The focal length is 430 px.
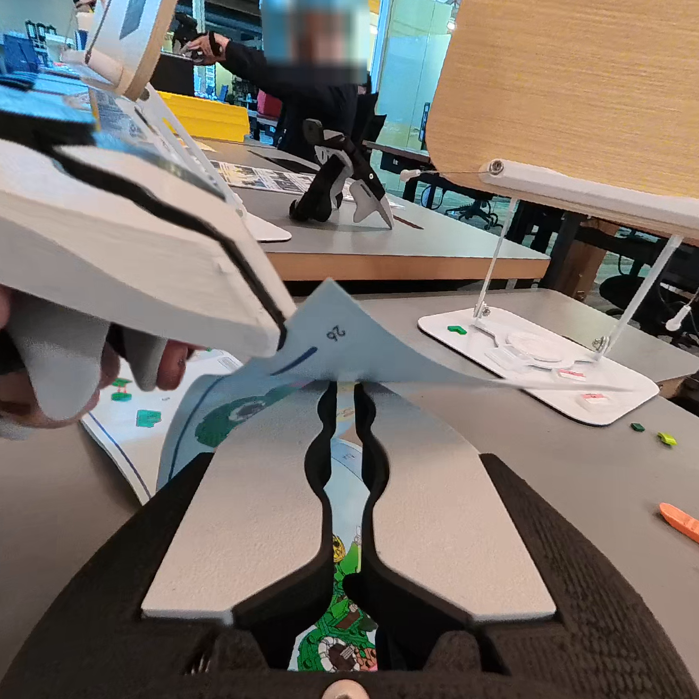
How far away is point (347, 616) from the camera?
0.17 metres

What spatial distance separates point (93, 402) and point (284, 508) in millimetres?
91

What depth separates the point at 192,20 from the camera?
422.6 centimetres

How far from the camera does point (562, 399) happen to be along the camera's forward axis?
1.259 ft

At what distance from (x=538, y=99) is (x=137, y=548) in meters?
0.46

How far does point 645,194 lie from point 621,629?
1.297 ft

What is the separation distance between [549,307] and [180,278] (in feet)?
2.13

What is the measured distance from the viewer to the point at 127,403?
0.28 m

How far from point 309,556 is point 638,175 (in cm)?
43.5

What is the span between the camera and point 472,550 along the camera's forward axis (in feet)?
0.23

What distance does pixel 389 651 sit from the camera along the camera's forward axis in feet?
0.54

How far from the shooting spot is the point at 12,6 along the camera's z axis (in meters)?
4.93

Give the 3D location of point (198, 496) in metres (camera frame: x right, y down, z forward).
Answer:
(-0.030, 0.030, 0.081)

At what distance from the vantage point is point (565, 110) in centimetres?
39.7

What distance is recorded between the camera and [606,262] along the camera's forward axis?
363.9 cm

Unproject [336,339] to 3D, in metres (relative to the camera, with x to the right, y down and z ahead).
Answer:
(-0.003, -0.001, 0.097)

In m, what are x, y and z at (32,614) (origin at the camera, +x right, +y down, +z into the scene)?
(-0.127, 0.108, 0.157)
